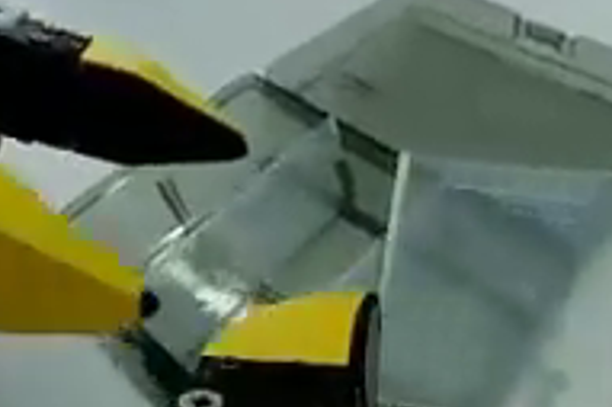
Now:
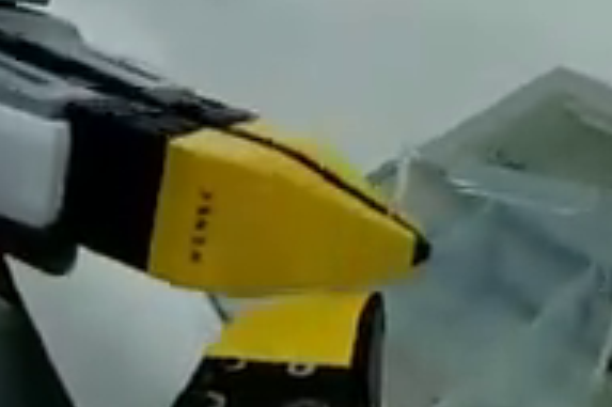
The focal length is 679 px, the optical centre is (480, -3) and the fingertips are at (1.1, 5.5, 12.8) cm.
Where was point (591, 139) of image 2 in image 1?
[448, 49]
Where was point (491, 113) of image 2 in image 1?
[343, 29]
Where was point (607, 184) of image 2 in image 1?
[466, 96]
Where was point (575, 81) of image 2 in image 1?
out of view
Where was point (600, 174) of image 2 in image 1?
[458, 86]
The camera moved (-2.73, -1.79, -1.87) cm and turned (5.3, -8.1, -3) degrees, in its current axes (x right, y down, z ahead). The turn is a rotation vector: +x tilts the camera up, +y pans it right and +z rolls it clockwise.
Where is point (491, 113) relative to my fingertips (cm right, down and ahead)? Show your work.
Match in image 1: (343, 29)
Lens distortion: small
Corrected for the turn = (343, 29) rotated by (-5.3, 8.1, 3) degrees = (437, 87)
Shift in x = 437 - 491 = -54 px
Pixels from centre = 437 - 480 = -43 px
Depth = (focal length · move right - pixels from centre · move ahead) / shift = (679 · (-2.73) - (-43) · (-1.87)) / (-54) = (-1853.67 - 80.41) / (-54) = -1934.08 / (-54) = 35.8 cm
Right of the camera = (x - centre x) · depth / focal length = (491 - 480) · 35.8 / 679 = 0.6 cm
Down from the camera = (y - centre y) · depth / focal length = (113 - (-3)) · 35.8 / 679 = 6.1 cm
Offset = (right, down, depth) - fingertips = (0.6, 6.1, 35.8) - (1.1, 5.5, 12.8) = (-0.5, 0.6, 23.0) cm
Would the fingertips close on that exact spot? no
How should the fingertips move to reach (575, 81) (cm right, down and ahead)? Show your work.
Match in image 1: out of view, so can't triangulate
Estimated depth ≈ 38.3 cm
Right of the camera = (x - centre x) · depth / focal length = (575 - 480) · 38.3 / 679 = 5.4 cm
Down from the camera = (y - centre y) · depth / focal length = (81 - (-3)) · 38.3 / 679 = 4.7 cm
Offset = (right, down, depth) - fingertips = (5.4, 4.7, 38.3) - (1.1, 5.5, 12.8) = (4.3, -0.8, 25.5) cm
Would the fingertips close on that exact spot? no
